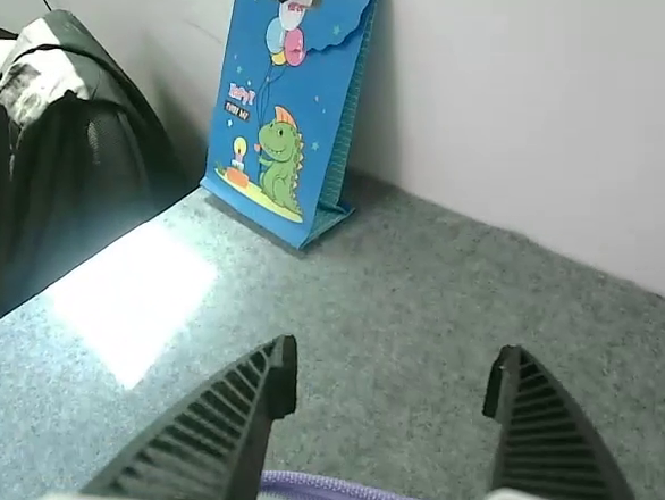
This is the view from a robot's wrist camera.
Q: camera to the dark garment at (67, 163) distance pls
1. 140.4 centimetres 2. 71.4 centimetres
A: 2
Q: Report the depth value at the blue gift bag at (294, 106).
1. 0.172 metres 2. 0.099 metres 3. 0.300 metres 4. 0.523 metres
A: 4
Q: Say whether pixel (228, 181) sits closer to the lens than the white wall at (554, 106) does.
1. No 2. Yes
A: 1
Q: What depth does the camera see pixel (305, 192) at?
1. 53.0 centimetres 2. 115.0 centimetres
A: 1
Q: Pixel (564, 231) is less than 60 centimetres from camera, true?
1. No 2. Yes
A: 2
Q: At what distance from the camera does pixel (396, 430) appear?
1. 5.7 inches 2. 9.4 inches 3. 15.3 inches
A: 3
